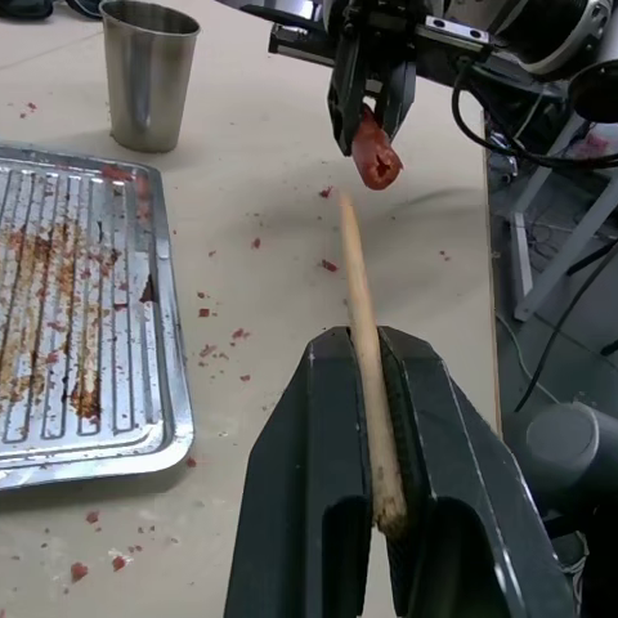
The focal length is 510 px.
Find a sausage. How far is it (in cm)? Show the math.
Pixel: (379, 164)
Edges: (353, 158), (388, 140)
Size in the image = sqrt((388 - 353)^2 + (158 - 140)^2) = 39 px
True size ≈ 1.7 cm
Distance from the camera = focal length * true size / size in the image = 510 * 1.7 / 39 = 22.2 cm
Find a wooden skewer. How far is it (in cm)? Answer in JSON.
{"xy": [386, 486], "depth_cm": 6.6}
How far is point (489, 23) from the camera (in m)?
0.325
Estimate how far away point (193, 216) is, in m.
0.311
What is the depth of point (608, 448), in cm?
40.8
